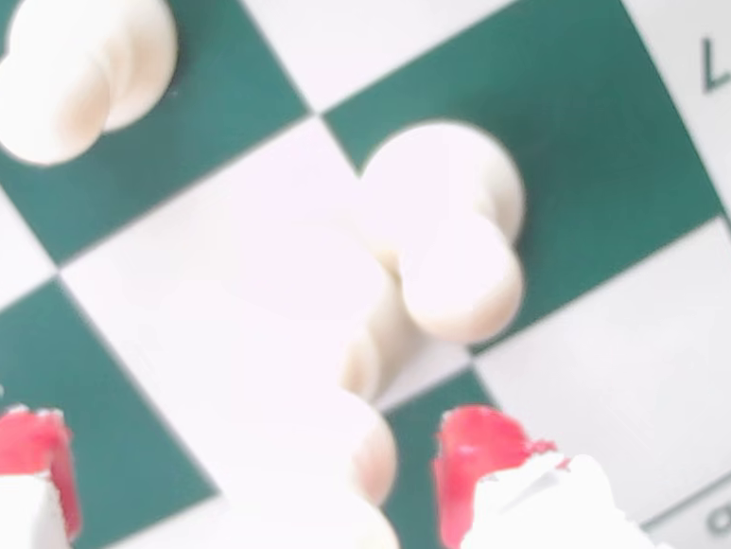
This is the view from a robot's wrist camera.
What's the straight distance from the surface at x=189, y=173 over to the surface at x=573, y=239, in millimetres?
48 millimeters
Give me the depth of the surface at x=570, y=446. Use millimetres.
154 millimeters
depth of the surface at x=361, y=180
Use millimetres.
140 millimeters
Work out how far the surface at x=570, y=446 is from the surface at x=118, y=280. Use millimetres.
63 millimeters
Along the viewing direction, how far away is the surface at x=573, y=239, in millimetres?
144 millimeters
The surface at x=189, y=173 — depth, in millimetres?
138 millimeters
